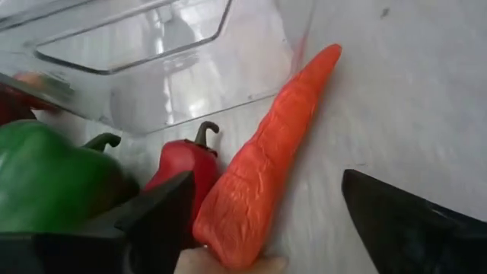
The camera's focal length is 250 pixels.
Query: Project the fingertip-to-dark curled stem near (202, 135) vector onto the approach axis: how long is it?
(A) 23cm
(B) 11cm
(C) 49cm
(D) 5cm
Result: D
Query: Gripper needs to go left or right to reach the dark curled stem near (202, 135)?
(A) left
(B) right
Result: A
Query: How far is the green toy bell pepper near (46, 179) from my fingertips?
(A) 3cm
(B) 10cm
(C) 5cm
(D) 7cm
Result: B
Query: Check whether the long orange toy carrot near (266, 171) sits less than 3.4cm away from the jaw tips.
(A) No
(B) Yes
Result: B
